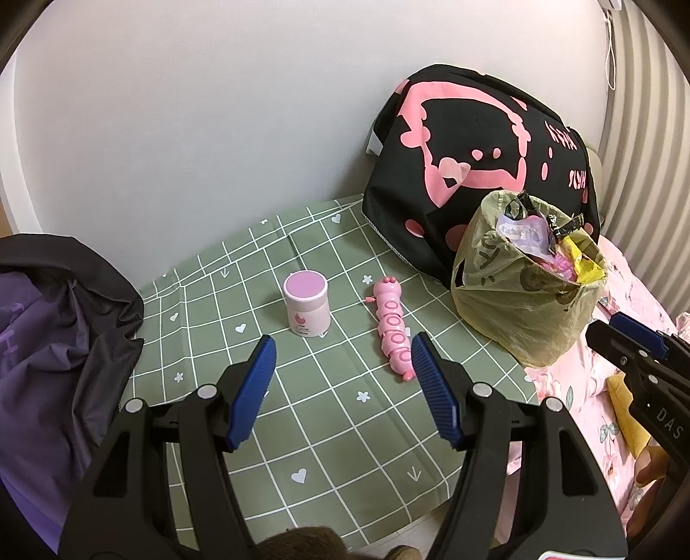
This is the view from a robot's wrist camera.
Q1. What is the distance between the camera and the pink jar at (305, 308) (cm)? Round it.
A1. About 29 centimeters.

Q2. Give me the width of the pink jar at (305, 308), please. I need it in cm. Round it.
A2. About 5 centimeters.

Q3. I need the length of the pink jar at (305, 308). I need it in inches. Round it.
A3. About 3 inches.

